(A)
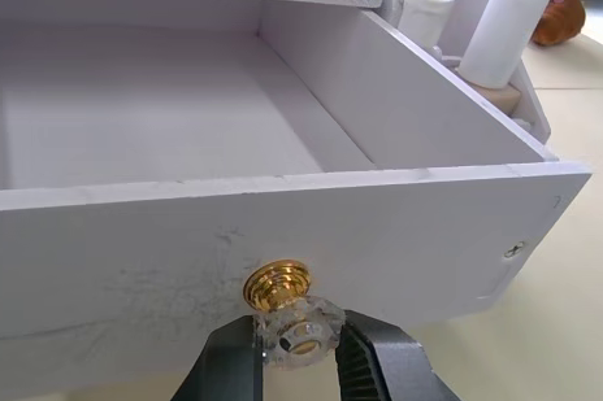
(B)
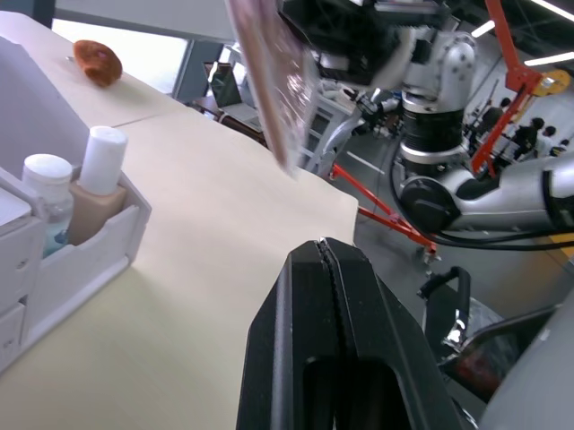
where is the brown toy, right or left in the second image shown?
left
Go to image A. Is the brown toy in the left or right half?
right
